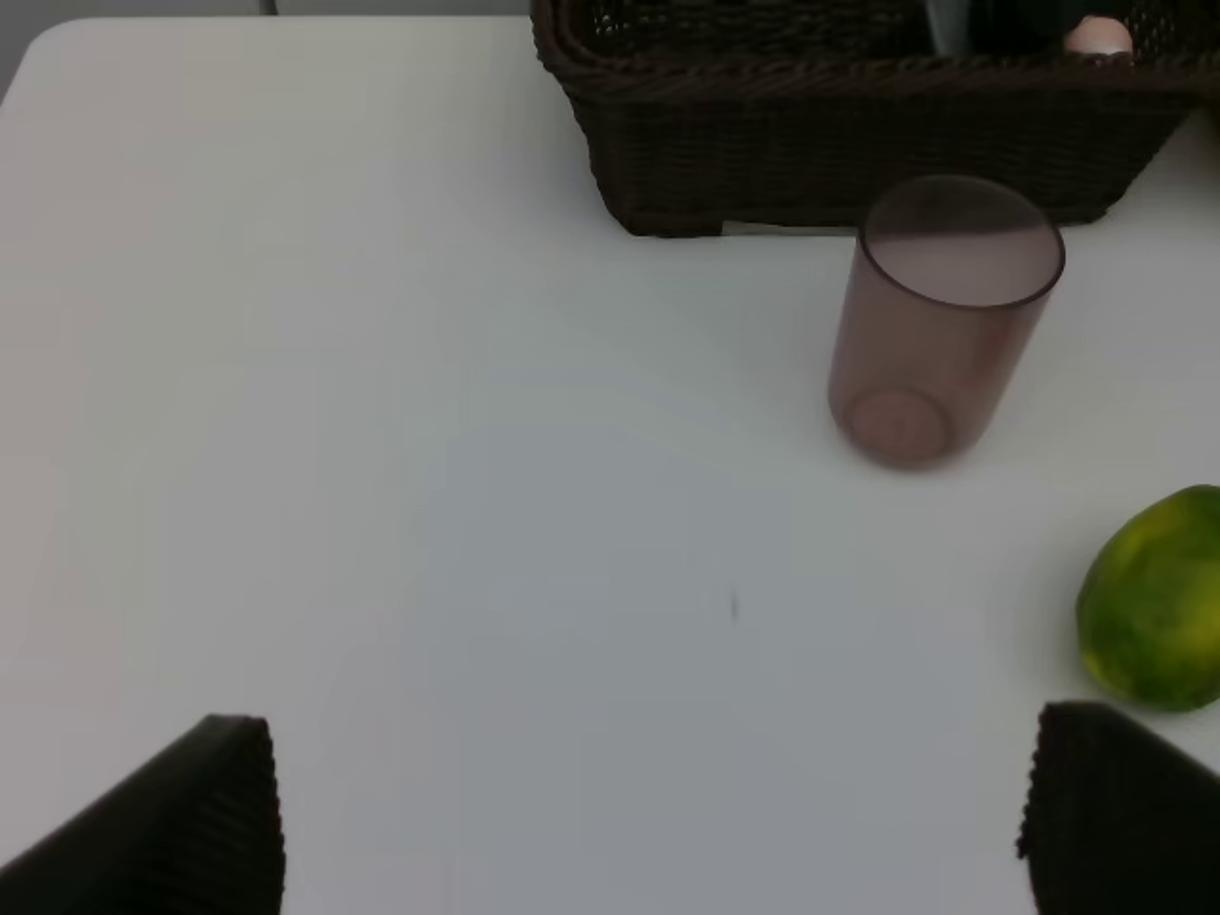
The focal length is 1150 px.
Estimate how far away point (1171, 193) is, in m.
0.55
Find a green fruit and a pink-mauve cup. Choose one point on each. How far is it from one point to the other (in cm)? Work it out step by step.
Green fruit: pixel (1158, 597), depth ≈ 34.5 cm
Pink-mauve cup: pixel (938, 317), depth ≈ 37.1 cm
Gap across the image ≈ 10.4 cm
Depth gap = 37.1 - 34.5 = 2.6 cm
Total distance = √(gap across the image² + depth gap²) = √(10.4² + 2.6²) = 10.7 cm
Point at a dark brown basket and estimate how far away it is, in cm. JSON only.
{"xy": [801, 134], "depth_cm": 46.4}
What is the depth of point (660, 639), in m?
0.40
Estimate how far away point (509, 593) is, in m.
0.41
